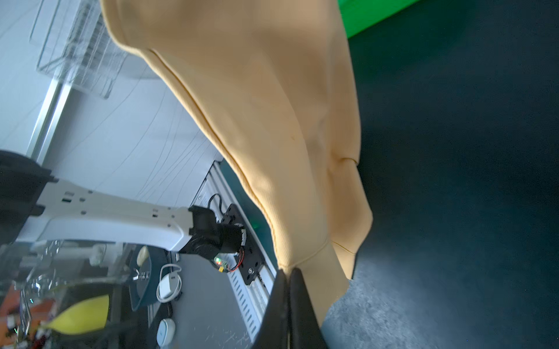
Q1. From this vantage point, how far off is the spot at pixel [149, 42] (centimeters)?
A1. 7.9 centimeters

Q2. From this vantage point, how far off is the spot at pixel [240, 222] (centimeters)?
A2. 49.6 centimeters

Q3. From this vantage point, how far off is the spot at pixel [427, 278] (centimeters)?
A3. 23.9 centimeters

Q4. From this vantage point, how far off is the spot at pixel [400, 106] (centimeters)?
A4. 31.9 centimeters

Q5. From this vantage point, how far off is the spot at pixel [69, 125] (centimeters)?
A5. 47.4 centimeters

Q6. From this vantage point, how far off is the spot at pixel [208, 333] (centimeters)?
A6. 47.1 centimeters

